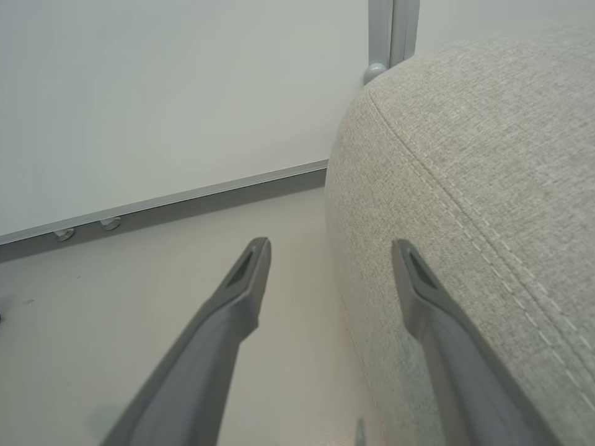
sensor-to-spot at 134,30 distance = 0.37 m
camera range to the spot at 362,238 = 0.18 m
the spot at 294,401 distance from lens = 0.35 m
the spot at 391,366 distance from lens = 0.15 m
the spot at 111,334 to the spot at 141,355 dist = 0.07 m
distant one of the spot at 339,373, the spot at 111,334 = the spot at 111,334
